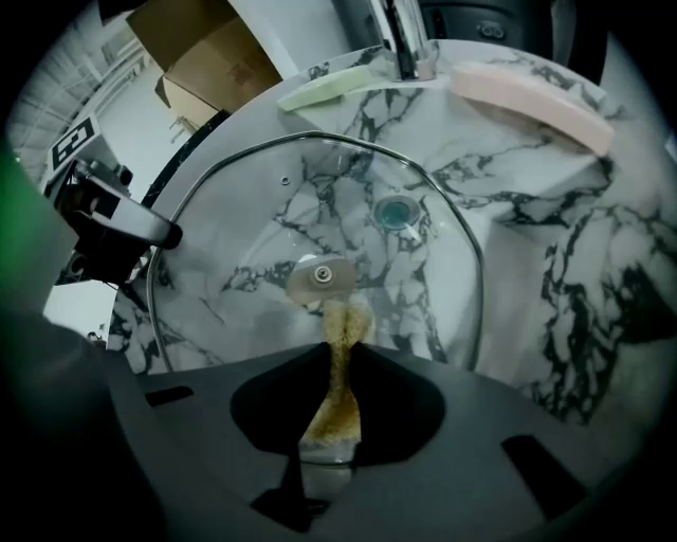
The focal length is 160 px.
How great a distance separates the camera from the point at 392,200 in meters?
0.202

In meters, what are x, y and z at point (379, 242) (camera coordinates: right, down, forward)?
(0.047, -0.030, 0.184)

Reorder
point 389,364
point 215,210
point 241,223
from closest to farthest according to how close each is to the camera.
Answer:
1. point 389,364
2. point 215,210
3. point 241,223

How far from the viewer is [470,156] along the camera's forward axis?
0.105 meters

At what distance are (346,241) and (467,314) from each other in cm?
15.5

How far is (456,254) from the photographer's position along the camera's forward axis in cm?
14.7

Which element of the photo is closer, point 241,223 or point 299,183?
point 241,223

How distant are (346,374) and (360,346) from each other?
2.8cm

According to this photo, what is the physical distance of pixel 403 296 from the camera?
151 millimetres

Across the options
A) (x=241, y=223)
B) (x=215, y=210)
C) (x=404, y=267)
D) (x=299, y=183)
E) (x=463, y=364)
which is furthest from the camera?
(x=299, y=183)

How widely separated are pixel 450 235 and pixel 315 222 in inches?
7.08

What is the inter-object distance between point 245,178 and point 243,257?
0.443 ft

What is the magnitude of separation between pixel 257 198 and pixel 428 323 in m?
0.300

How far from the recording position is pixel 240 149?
0.180 m

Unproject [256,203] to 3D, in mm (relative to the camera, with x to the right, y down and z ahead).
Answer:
(-141, -110, 245)

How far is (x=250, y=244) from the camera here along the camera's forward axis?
26.6 centimetres

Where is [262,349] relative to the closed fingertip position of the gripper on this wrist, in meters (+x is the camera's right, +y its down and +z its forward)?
(-0.090, 0.051, 0.073)

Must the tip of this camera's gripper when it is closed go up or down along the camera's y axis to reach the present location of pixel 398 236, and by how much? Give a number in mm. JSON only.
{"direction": "up", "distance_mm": 90}

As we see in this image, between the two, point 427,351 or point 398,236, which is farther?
point 398,236

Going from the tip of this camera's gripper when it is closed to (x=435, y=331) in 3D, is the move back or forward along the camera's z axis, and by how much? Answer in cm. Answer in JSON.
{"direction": "forward", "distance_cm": 2.2}

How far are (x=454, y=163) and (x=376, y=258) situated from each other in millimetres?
133

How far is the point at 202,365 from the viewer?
0.120 meters

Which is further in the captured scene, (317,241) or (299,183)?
(299,183)

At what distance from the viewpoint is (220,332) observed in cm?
19.1

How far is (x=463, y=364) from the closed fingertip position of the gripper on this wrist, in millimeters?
122

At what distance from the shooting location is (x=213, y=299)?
0.785 ft

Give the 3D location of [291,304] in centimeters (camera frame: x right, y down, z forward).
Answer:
(-5.9, 4.5, 19.2)
